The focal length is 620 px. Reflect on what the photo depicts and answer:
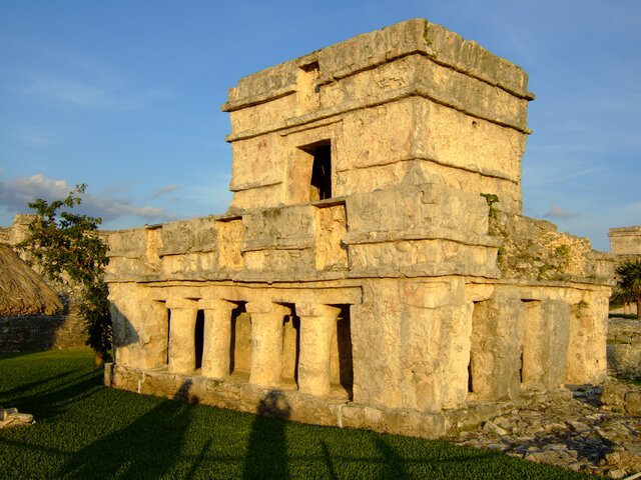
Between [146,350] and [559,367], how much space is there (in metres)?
6.54

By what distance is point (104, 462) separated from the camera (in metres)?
5.86

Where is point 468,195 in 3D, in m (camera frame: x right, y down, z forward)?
(1.68, -0.51, 7.07)

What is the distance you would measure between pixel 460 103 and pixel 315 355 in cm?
402

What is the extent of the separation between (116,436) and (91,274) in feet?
25.5

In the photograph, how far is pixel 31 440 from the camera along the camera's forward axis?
664 centimetres

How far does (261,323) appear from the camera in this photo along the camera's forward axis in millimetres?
8531

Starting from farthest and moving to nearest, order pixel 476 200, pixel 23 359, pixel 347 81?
pixel 23 359
pixel 347 81
pixel 476 200

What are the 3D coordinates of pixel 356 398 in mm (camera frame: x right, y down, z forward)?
(410, 1832, 7172)

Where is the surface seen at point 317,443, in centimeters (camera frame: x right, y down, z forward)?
(-3, 207, 630)

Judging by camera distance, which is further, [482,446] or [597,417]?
[597,417]

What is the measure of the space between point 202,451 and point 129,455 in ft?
2.33

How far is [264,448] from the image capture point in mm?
6254

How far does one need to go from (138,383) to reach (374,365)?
16.3ft

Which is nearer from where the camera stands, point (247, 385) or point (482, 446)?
point (482, 446)

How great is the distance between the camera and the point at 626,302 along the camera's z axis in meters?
25.0

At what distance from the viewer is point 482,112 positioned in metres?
9.10

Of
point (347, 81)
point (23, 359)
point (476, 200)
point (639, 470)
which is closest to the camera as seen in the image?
point (639, 470)

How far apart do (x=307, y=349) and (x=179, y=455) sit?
2.28 m

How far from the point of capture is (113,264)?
35.9 ft

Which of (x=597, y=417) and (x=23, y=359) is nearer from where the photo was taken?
(x=597, y=417)

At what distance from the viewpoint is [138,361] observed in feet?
34.3

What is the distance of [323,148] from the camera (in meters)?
10.4
